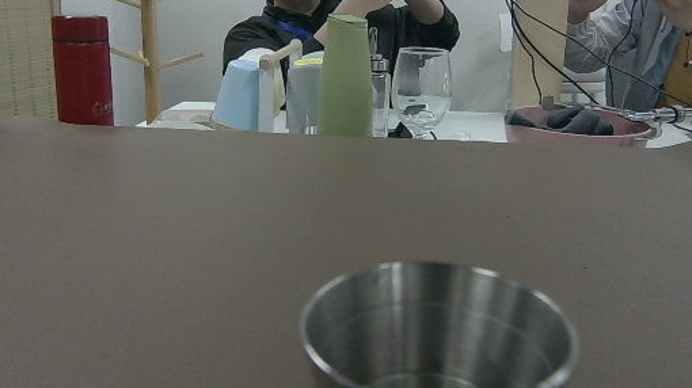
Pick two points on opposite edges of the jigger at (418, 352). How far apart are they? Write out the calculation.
Physical size: about 10.2 cm
Edges: (307, 352), (577, 352)
Apparent size = 577 - 307 = 270 px
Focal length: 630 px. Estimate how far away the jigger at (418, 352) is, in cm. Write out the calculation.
Depth = focal length * physical size / apparent size = 630 * 10.2 / 270 = 23.8 cm
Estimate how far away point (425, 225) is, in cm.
46.5
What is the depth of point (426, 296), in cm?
26.3
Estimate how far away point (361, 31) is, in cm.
75.4
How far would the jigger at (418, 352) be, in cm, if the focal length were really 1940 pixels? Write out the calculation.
Depth = focal length * physical size / apparent size = 1940 * 10.2 / 270 = 73.3 cm
